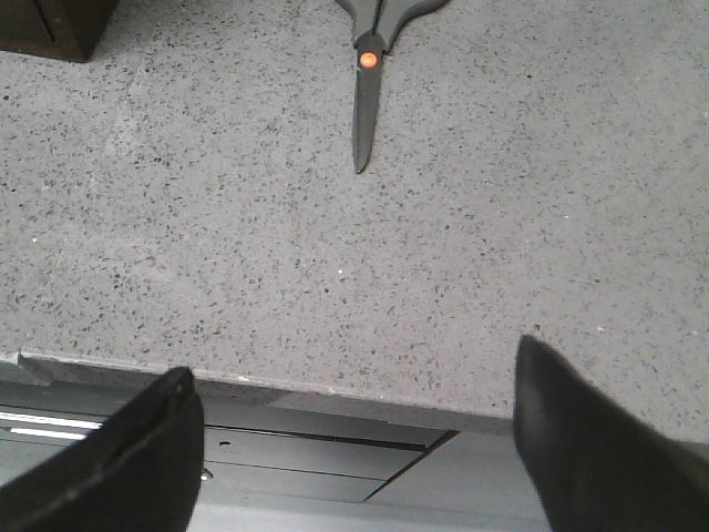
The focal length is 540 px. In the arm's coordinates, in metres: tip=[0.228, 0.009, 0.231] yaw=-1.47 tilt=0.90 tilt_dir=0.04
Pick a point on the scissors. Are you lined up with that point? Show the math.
Scissors: pixel (378, 19)
Spot straight below the gripper: (342, 487)
Offset right in the image ≈ 0.024 m
Offset up in the image ≈ 0.277 m
Image right, in the arm's axes = (cos(yaw), sin(yaw)) = (cos(-1.47), sin(-1.47)) = (0.101, -0.995)
Image up, in the arm's axes = (-sin(yaw), cos(yaw)) = (0.995, 0.101)
Move = offset right × image right + offset up × image up = 0.024 × (0.101, -0.995) + 0.277 × (0.995, 0.101) = (0.278, 0.004) m
Goal = tip + move = (0.228, 0.009) + (0.278, 0.004) = (0.506, 0.013) m
Distance to move = √(0.278² + 0.004²) = 0.278 m
Lined up (within 0.02 m)? 0.278 ≥ 0.02, so no
